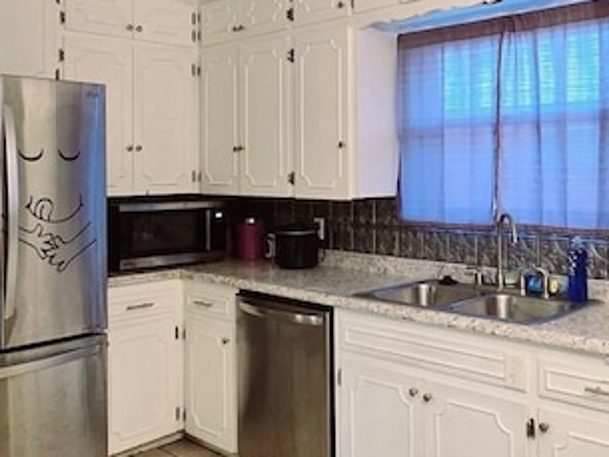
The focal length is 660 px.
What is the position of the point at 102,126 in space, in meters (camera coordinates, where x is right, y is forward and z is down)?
(-0.89, 3.03, -0.46)

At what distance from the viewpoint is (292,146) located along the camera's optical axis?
135 inches

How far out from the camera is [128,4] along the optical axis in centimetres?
373

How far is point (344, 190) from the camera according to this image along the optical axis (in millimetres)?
3199

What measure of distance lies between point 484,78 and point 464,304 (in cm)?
102

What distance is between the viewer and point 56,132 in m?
2.86

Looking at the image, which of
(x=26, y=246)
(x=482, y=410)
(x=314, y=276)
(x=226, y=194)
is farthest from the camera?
(x=226, y=194)

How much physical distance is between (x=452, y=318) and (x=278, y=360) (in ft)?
3.26

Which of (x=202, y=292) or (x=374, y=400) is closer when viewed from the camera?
(x=374, y=400)

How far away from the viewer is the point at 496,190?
292 cm

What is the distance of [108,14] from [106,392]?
1.99 m

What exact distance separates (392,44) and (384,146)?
509 mm

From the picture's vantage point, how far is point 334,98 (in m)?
3.21

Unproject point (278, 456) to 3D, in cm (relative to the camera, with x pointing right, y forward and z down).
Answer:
(-11, 308, 104)

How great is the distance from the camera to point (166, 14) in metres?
3.88

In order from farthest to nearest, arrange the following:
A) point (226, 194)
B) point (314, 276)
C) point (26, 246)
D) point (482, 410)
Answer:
point (226, 194) > point (314, 276) > point (26, 246) > point (482, 410)

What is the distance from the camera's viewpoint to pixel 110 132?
3.72 meters

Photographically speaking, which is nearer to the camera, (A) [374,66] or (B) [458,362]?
(B) [458,362]

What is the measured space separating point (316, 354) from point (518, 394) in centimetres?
95

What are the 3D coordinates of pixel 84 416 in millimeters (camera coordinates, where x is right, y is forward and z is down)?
(-958, 3020, 824)

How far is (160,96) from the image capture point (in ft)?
12.8

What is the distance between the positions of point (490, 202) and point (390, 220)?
0.60m

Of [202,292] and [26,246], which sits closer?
[26,246]
